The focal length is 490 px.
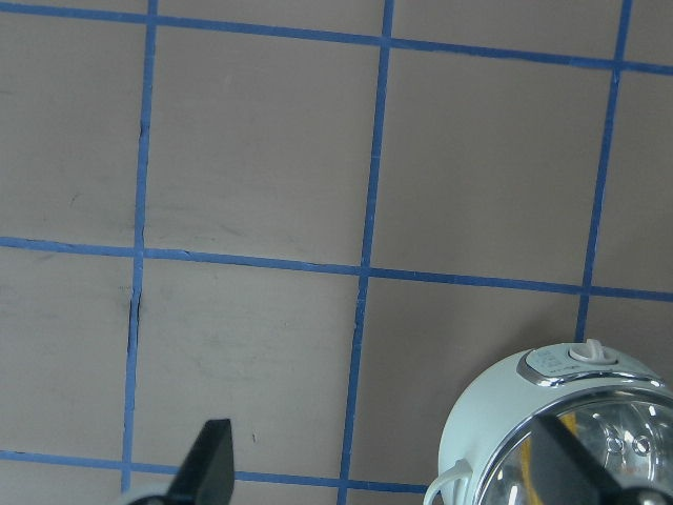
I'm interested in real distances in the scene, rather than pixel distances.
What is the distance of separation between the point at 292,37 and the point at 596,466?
18.95 inches

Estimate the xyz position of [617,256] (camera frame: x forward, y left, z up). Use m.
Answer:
(0.522, -0.298, -0.005)

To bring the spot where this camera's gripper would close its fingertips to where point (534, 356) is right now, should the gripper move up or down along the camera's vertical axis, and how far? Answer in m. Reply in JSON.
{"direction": "down", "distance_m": 0.041}

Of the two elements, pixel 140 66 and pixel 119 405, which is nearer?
pixel 140 66

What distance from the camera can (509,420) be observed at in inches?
16.29

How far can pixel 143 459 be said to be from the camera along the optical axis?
53.7 centimetres

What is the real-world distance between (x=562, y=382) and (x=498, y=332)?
11.5 centimetres

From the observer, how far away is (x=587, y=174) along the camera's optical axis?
51.4cm

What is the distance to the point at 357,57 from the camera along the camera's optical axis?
1.641ft

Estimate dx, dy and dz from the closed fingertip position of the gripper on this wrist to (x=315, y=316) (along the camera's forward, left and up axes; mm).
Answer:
(364, 39, -11)

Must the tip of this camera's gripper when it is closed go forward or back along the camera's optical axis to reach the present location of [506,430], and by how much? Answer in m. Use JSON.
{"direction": "forward", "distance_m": 0.247}

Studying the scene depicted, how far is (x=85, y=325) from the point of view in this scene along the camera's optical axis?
0.522m

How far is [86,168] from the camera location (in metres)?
0.507

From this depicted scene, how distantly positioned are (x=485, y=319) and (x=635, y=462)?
0.665 feet

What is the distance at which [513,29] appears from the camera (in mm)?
500

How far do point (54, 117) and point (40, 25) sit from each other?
92 millimetres

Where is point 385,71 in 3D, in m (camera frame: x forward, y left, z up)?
(0.502, -0.046, 0.187)

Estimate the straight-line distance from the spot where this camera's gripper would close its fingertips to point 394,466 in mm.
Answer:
423

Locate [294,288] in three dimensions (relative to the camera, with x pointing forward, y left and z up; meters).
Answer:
(0.522, 0.050, -0.040)

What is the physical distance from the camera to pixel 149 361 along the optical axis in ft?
1.728

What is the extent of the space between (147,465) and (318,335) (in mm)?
239

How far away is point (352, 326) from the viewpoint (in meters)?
0.526

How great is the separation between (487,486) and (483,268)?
21.5cm
